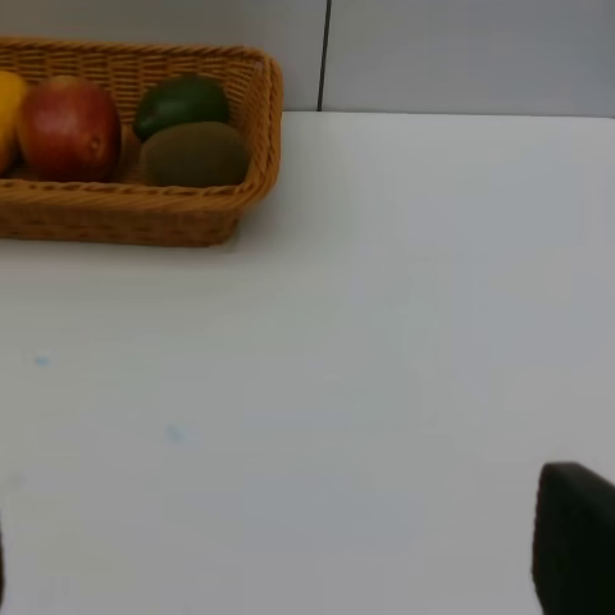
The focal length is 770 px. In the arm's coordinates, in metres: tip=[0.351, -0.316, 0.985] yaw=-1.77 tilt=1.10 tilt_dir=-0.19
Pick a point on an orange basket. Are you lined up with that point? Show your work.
Orange basket: pixel (64, 213)
Where the gripper would land if lowered vertically: below the picture
Error right in the picture ≈ -0.124 m
Error up in the picture ≈ 0.333 m
Picture right, in the arm's axes = (cos(yaw), sin(yaw)) = (cos(-1.77), sin(-1.77)) = (-0.198, -0.980)
Picture up, in the arm's axes = (-sin(yaw), cos(yaw)) = (0.980, -0.198)
Move = error right × picture right + error up × picture up = -0.124 × (-0.198, -0.980) + 0.333 × (0.980, -0.198) = (0.351, 0.056) m
Goal = tip + move = (0.351, -0.316) + (0.351, 0.056) = (0.702, -0.260) m
Distance to move = √(0.351² + 0.056²) = 0.355 m
Lined up (within 0.02 m)? 0.355 ≥ 0.02, so no
